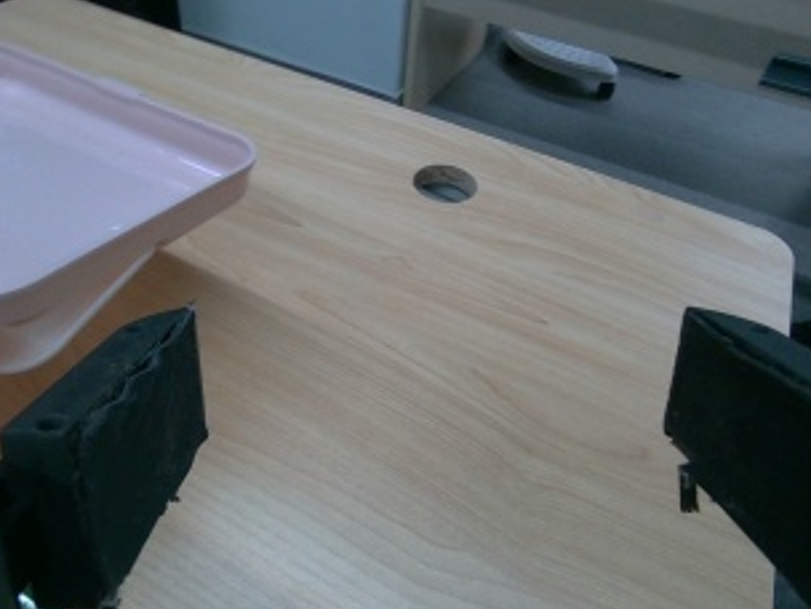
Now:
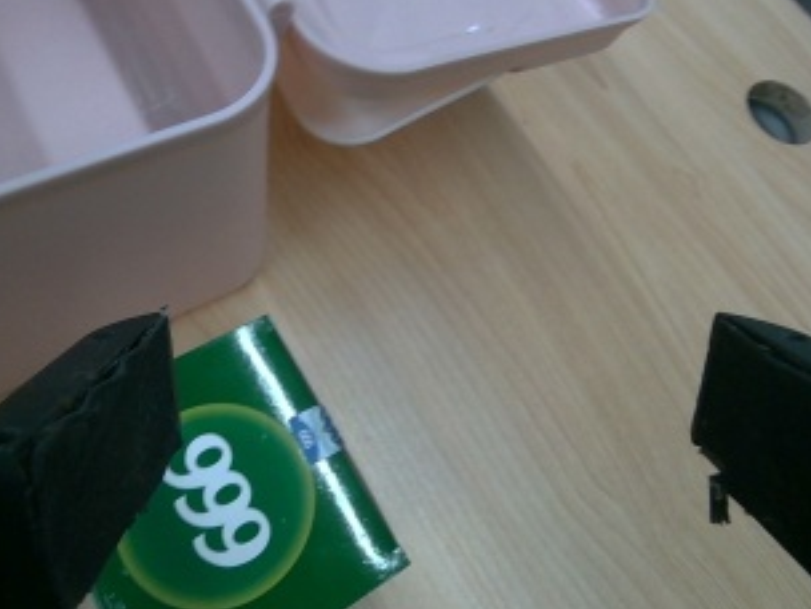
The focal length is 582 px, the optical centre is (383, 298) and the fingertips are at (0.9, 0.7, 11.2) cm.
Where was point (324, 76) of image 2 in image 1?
out of view
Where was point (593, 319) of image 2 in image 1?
[369, 405]
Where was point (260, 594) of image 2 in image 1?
out of view
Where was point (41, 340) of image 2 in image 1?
out of view
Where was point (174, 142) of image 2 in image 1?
out of view
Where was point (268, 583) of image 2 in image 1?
out of view
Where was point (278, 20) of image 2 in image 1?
out of view
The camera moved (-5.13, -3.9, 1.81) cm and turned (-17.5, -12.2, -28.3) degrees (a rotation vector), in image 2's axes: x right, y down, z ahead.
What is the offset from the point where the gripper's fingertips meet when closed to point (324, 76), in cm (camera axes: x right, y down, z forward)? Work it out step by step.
Match in image 1: out of view, so can't triangulate
Depth by eye ≈ 18.1 cm
Right of the camera = (x - centre x) · depth / focal length = (324 - 383) · 18.1 / 582 = -1.8 cm
Down from the camera = (y - centre y) · depth / focal length = (76 - 298) · 18.1 / 582 = -6.9 cm
From the fingertips = (right, down, depth) - fingertips = (-1.8, -6.9, 18.1) - (0.9, 0.7, 11.2) = (-2.7, -7.6, 6.9) cm
Is that point where the fingertips would close? no
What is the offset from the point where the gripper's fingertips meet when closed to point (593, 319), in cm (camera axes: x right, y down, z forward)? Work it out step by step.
Match in image 1: (369, 405)
Lens distortion: small
Without the rotation = (369, 405) rotated by (17.5, 12.2, 28.3) degrees = (484, 243)
Disparity in x = 484 - 593 = -109 px
Pixels from centre = 484 - 383 = 101 px
Depth = (focal length · move right - pixels from centre · move ahead) / disparity = (582 · (-5.13) - 101 · 1.81) / (-109) = (-2985.66 - 182.81) / (-109) = -3168.47 / (-109) = 29.1 cm
Right of the camera = (x - centre x) · depth / focal length = (593 - 383) · 29.1 / 582 = 10.5 cm
Down from the camera = (y - centre y) · depth / focal length = (319 - 298) · 29.1 / 582 = 1.1 cm
From the fingertips = (right, down, depth) - fingertips = (10.5, 1.1, 29.1) - (0.9, 0.7, 11.2) = (9.6, 0.4, 17.9) cm
Is that point where the fingertips would close? no
